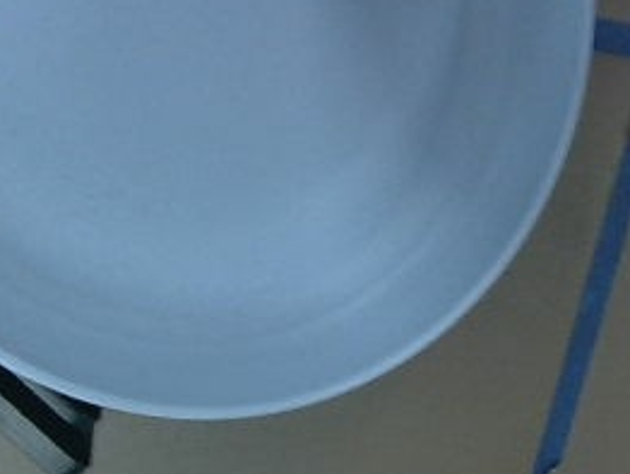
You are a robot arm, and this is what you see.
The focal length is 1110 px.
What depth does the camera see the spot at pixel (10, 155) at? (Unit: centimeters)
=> about 28.7 centimeters
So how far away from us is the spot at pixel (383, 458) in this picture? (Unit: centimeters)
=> about 34.4 centimeters
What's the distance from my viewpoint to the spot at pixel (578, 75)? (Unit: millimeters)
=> about 289 millimeters
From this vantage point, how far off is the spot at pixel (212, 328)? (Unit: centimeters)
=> about 30.2 centimeters
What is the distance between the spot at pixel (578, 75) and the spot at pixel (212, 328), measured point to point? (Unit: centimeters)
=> about 11.7 centimeters
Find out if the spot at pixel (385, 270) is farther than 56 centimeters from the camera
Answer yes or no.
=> no
